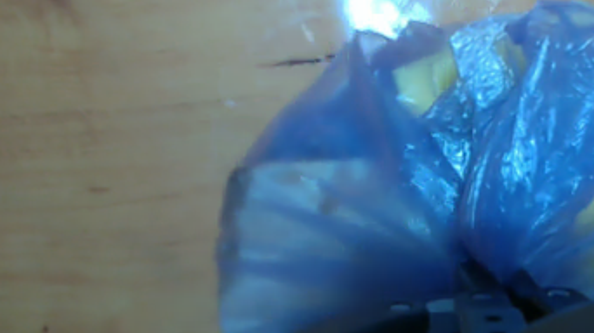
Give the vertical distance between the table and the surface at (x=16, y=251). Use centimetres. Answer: Its height is 0.0 cm.
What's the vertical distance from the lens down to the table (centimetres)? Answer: It's 45.0 cm up.
